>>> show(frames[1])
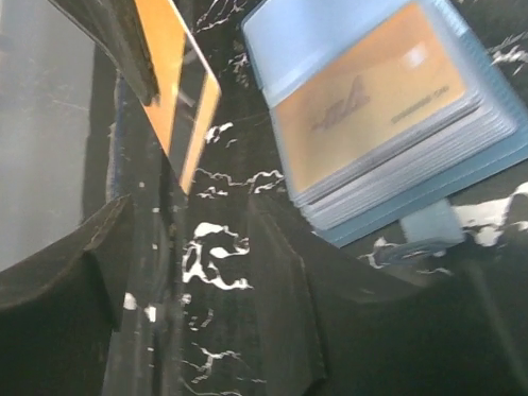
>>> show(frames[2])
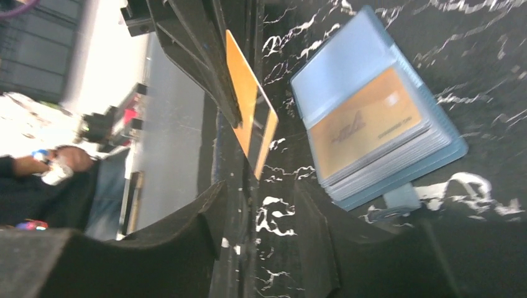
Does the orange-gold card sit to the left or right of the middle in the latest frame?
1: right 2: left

1: right

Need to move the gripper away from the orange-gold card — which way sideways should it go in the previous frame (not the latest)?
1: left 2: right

1: left

